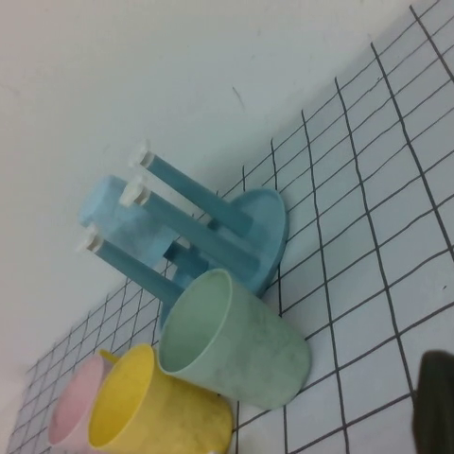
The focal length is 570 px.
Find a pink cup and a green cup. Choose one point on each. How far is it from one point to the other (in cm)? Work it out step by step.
Pink cup: pixel (84, 378), depth ≈ 43.9 cm
Green cup: pixel (225, 344), depth ≈ 32.9 cm
Gap across the image ≈ 11.7 cm
Depth gap = 43.9 − 32.9 = 11.0 cm
Distance = √(gap across the image² + depth gap²) = √(11.7² + 11.0²) = 16.1 cm
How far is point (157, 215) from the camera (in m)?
0.439
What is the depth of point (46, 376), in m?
0.758
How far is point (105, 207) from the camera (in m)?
0.488
